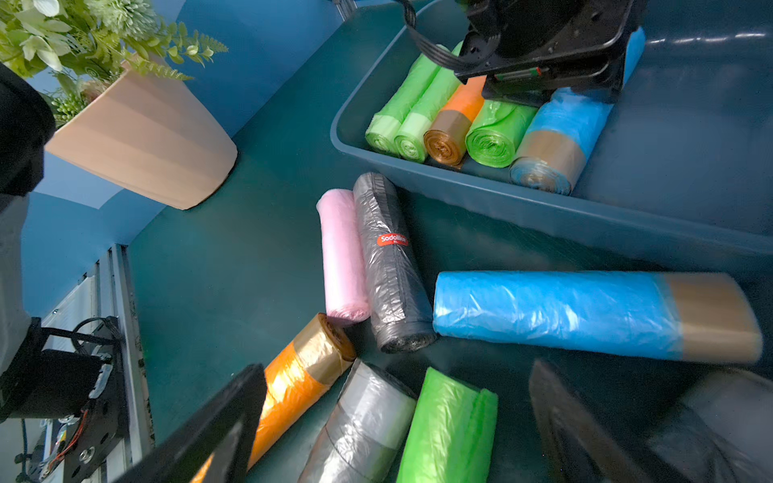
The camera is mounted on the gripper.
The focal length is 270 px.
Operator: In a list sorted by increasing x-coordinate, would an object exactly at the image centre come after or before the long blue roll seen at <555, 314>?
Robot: before
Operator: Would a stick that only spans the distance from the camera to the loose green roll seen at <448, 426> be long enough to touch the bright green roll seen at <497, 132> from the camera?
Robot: no
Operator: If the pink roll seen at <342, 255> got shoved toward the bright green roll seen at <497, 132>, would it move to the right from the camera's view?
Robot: yes
